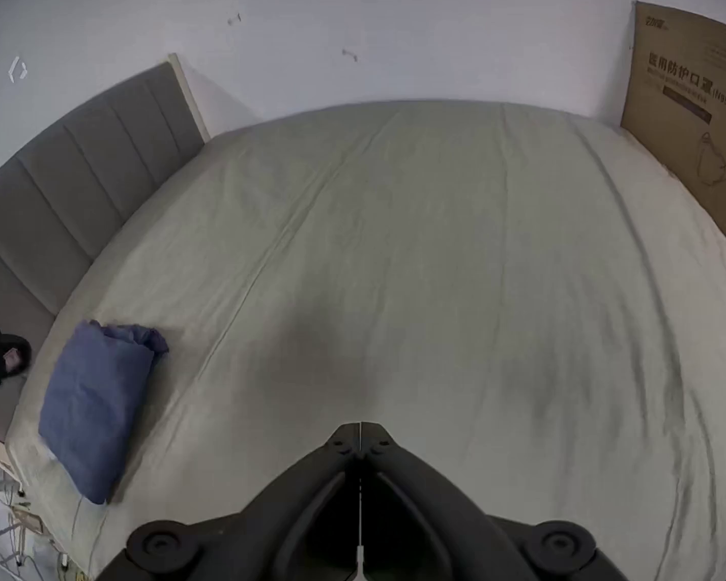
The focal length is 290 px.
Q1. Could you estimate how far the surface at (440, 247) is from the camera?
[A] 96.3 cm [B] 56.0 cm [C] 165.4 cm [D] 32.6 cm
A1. [D]

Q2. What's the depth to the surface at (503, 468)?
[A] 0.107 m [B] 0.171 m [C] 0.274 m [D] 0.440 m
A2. [B]

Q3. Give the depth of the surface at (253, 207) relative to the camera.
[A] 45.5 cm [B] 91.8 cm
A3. [A]

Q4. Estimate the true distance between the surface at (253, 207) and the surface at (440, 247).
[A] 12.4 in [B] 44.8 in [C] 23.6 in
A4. [A]

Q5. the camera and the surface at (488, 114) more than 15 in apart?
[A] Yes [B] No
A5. [A]

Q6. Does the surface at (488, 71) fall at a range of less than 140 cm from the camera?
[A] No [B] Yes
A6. [B]

